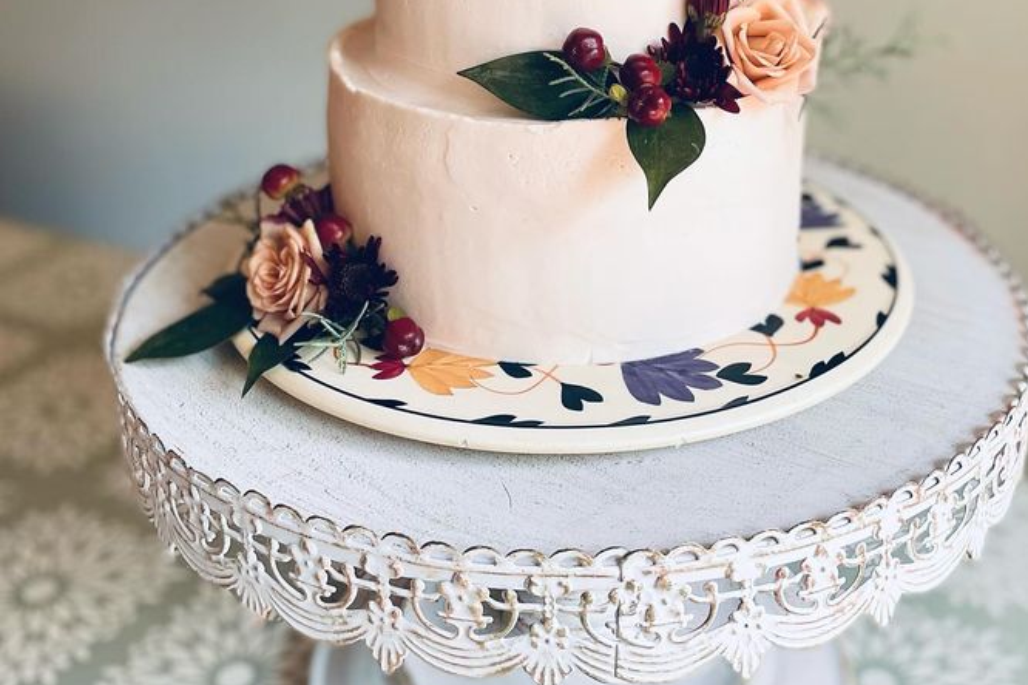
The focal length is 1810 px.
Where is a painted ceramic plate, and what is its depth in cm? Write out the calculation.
Pixel: (641, 392)
Edges: (284, 392), (909, 309)
Apparent size = sqrt((909 - 284)^2 + (392 - 309)^2) = 630 px
Actual size: about 21.8 cm
Distance = focal length * actual size / apparent size = 1810 * 21.8 / 630 = 62.6 cm
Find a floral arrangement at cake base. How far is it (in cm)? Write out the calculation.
Pixel: (297, 290)
Edges: (130, 352), (395, 272)
Apparent size = sqrt((395 - 130)^2 + (352 - 272)^2) = 277 px
Actual size: about 9.9 cm
Distance = focal length * actual size / apparent size = 1810 * 9.9 / 277 = 64.7 cm
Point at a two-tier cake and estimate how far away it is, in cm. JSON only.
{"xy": [551, 34], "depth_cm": 61.3}
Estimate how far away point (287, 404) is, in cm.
63.7
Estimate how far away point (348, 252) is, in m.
0.650
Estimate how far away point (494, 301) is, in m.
0.633
